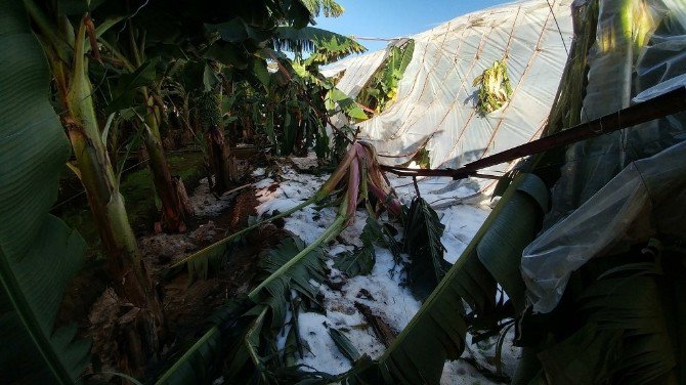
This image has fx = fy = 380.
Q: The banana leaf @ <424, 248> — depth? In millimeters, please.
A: 3051 millimeters
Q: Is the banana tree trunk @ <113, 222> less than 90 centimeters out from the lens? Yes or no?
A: no
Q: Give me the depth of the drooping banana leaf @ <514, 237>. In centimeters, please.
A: 185.0 centimeters
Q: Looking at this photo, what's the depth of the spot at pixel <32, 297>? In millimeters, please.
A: 1274 millimeters
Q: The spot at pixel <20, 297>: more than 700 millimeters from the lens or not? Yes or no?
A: yes
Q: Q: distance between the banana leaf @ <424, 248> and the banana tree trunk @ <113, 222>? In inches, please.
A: 84.5 inches
